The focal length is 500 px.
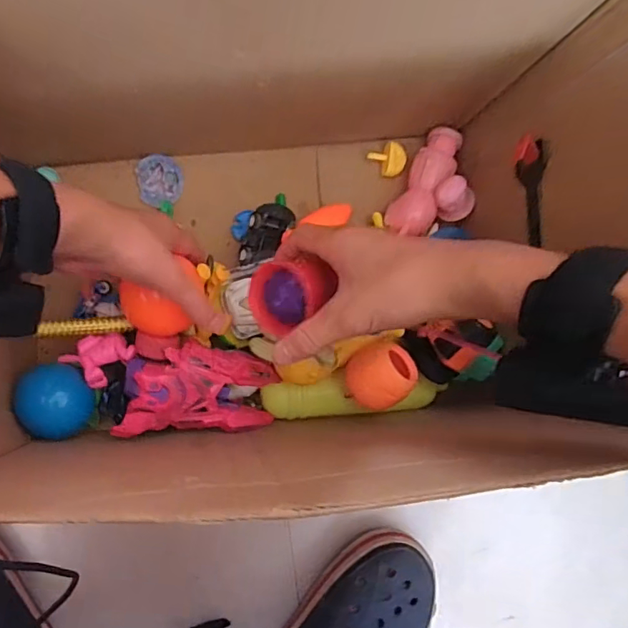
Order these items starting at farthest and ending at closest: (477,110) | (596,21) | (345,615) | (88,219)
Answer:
(477,110) → (345,615) → (596,21) → (88,219)

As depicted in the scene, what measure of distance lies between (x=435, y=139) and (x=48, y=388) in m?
0.40

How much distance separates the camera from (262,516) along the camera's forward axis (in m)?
0.23

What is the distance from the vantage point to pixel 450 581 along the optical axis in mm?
508

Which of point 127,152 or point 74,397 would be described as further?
point 127,152

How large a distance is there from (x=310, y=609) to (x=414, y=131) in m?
0.45

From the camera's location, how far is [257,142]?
0.46m

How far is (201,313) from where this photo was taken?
0.35 metres

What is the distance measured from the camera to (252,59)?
0.37 meters

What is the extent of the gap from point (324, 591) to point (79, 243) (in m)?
0.38

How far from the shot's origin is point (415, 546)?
45.9 cm

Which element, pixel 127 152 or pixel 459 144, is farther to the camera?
pixel 459 144

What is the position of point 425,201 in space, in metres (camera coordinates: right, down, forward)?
(0.089, -0.090, 0.490)

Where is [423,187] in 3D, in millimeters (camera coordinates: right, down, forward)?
(87, -103, 496)

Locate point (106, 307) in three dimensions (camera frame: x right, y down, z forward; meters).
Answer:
(-0.182, -0.004, 0.416)

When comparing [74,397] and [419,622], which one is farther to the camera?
[419,622]

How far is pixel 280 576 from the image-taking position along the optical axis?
1.530 feet

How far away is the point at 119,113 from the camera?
16.38 inches

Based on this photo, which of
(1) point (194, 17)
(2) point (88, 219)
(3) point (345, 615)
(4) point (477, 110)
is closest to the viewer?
(2) point (88, 219)

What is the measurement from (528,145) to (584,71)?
0.05m

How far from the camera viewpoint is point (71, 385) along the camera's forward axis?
382 mm

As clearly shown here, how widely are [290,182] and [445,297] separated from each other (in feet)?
0.87

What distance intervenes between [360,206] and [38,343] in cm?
32.5
